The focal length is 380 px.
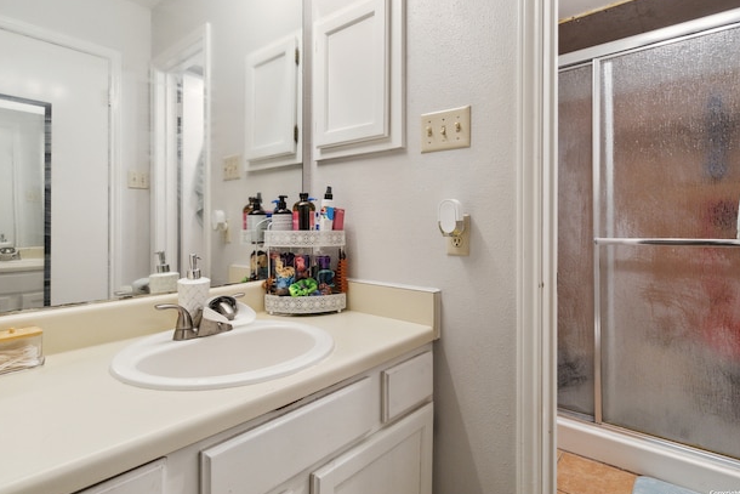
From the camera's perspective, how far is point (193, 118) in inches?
44.0

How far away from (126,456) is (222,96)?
104 centimetres

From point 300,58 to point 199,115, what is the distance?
1.44 ft

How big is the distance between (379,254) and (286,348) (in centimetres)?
38

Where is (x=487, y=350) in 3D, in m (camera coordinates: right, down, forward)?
(0.30, 0.26, 0.97)

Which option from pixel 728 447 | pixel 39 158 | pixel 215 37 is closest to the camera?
pixel 39 158

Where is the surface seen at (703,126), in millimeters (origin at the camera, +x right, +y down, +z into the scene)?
(1349, -486, 1546)

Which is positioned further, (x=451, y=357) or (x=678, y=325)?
(x=678, y=325)

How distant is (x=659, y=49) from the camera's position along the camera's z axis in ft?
5.29

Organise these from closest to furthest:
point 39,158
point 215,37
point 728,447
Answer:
point 39,158 < point 215,37 < point 728,447

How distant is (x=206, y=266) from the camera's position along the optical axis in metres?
1.15

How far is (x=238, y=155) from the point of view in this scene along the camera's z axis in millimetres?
1235

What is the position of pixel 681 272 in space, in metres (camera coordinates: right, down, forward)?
(1.31, 0.11, 1.61)

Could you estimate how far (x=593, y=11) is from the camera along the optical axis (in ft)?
5.81

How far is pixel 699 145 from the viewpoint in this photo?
5.10 feet

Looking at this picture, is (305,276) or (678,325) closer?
(305,276)

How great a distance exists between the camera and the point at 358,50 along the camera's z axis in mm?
1188

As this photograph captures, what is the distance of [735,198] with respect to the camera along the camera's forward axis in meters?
1.49

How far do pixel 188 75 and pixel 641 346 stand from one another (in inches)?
80.5

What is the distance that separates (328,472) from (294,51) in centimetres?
128

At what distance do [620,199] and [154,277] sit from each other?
6.12ft

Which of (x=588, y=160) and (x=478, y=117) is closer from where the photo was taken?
(x=478, y=117)

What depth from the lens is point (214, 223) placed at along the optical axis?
3.88ft
